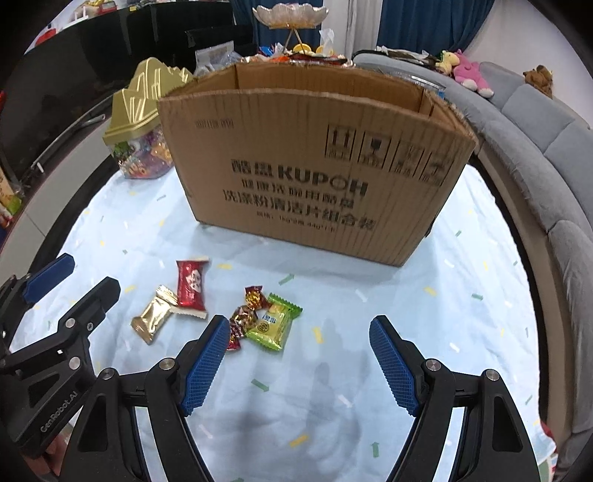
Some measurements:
[INFO] the point at [352, 128] range from camera (millimeters): 115
[INFO] depth order the point at [454, 302] vs the point at [198, 357] - farther: point at [454, 302]
[INFO] the point at [295, 440] z-depth (millimeters): 132
[INFO] farther one between the point at [341, 241] and the point at [314, 113]: point at [341, 241]
